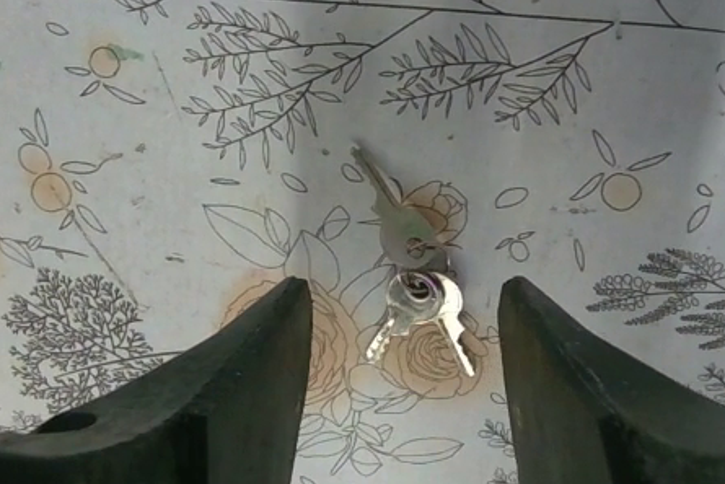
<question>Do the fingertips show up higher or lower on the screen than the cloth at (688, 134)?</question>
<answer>Lower</answer>
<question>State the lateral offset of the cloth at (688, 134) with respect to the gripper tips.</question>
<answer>Right by 64 mm</answer>
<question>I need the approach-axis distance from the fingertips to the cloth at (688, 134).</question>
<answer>Around 33 mm</answer>
